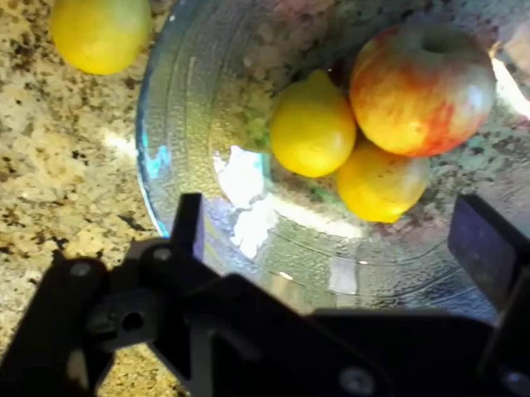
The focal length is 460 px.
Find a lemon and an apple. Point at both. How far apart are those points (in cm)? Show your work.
Lemon: at (100, 20), depth ≈ 26.7 cm
Apple: at (422, 84), depth ≈ 24.6 cm
Difference in the image plane ≈ 18.4 cm
Depth difference = 26.7 − 24.6 = 2.1 cm
Total distance = √(difference in the image plane² + depth difference²) = √(18.4² + 2.1²) = 18.5 cm
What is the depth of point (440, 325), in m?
0.094
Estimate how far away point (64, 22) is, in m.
0.269
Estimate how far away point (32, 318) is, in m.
0.091
